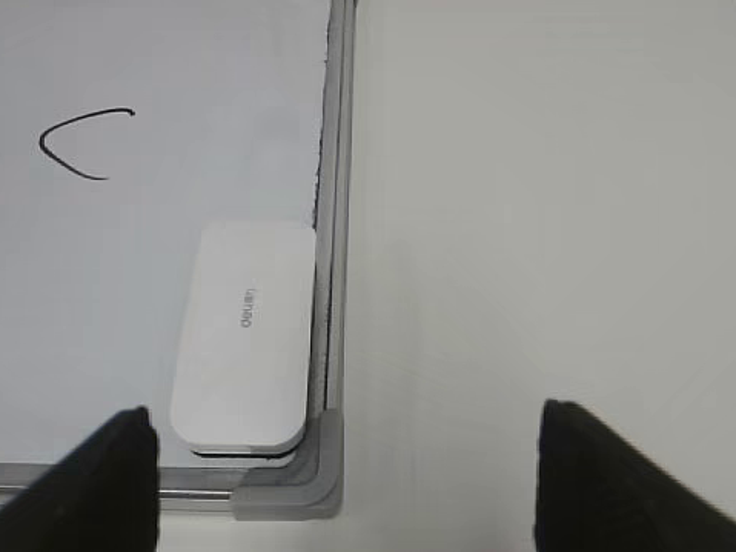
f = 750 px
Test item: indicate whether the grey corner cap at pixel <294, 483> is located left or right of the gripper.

left

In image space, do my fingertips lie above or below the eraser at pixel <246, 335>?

below

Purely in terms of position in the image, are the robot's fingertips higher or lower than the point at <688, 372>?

lower

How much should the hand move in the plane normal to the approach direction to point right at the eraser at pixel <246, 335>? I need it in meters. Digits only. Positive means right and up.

[-0.042, -0.089]

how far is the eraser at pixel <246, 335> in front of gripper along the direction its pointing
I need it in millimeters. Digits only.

217

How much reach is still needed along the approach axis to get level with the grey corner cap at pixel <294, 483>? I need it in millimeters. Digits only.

167

